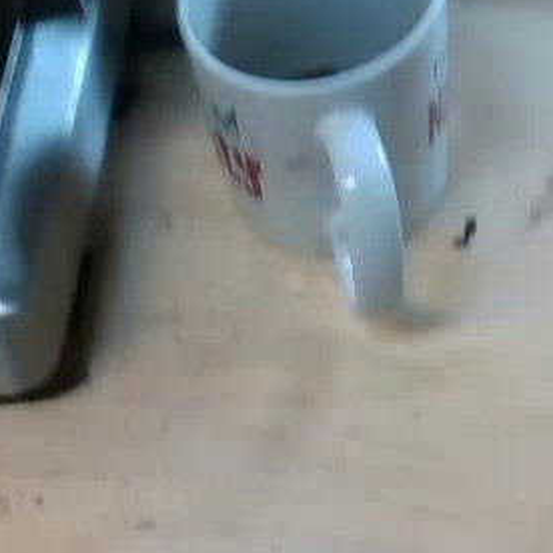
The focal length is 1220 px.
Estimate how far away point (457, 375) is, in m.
0.409
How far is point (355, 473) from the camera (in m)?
0.396
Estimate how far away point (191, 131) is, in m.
0.482
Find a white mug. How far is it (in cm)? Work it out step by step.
Location: (313, 25)
Opposite edges: (207, 106), (443, 101)
Span in the image = sqrt((443 - 207)^2 + (106 - 101)^2) = 236 px
True span ≈ 7.7 cm
Depth = focal length * true span / span in the image = 1220 * 7.7 / 236 = 39.8 cm
